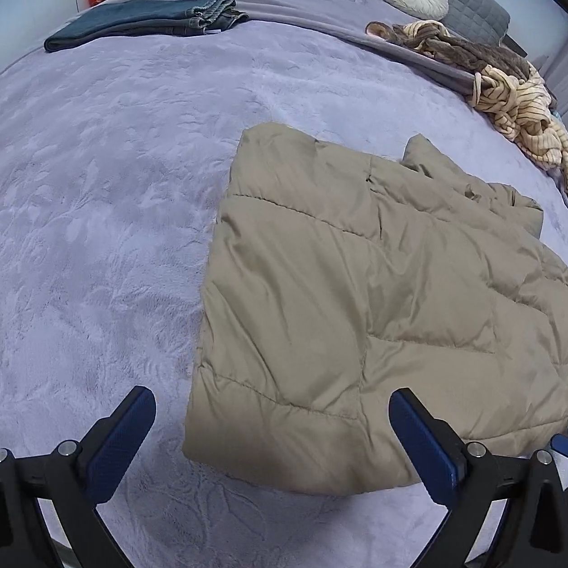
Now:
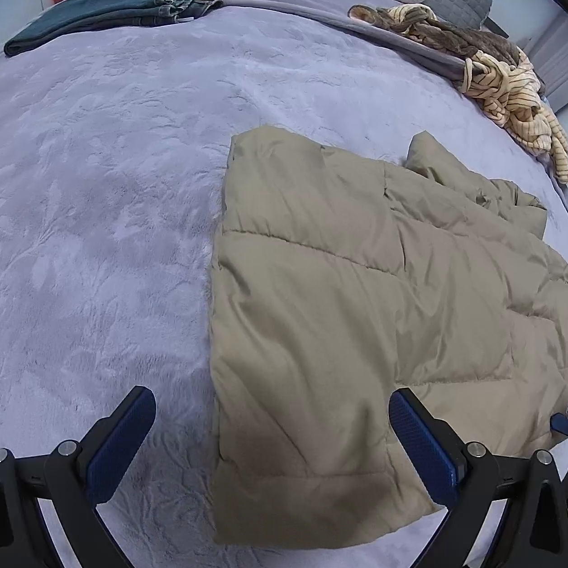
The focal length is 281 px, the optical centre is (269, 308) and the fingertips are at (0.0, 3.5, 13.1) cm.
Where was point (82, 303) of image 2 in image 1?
[107, 253]
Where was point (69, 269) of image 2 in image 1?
[99, 228]
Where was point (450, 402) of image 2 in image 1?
[424, 361]
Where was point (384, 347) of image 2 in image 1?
[355, 296]
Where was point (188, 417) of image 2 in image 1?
[183, 352]
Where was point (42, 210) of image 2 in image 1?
[80, 182]
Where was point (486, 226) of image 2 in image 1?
[470, 215]
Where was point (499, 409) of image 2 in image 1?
[479, 380]
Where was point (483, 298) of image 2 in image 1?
[457, 270]
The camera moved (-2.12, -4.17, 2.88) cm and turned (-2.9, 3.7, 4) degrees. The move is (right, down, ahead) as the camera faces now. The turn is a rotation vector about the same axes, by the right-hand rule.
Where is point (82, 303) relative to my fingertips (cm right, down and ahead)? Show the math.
In image 1: (107, 253)
Lens distortion: too large to triangulate
Depth ≈ 16.2 cm
Right of the camera ≈ -12.9 cm
Down from the camera ≈ -0.3 cm
Offset = (right, down, depth) - fingertips = (-12.9, -0.3, 16.2) - (0.0, 3.5, 13.1) = (-12.9, -3.8, 3.1) cm
Between the fingers? no
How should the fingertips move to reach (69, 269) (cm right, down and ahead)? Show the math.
In image 1: (99, 228)
Lens distortion: too large to triangulate
Depth ≈ 16.5 cm
Right of the camera ≈ -14.6 cm
Down from the camera ≈ -2.8 cm
Offset = (right, down, depth) - fingertips = (-14.6, -2.8, 16.5) - (0.0, 3.5, 13.1) = (-14.6, -6.3, 3.4) cm
Between the fingers? no
